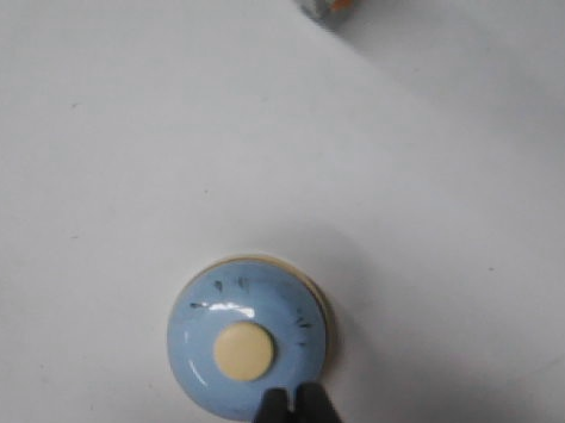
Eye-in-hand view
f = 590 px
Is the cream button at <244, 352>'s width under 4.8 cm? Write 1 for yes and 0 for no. 1
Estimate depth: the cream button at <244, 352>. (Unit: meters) 0.196 m or so.
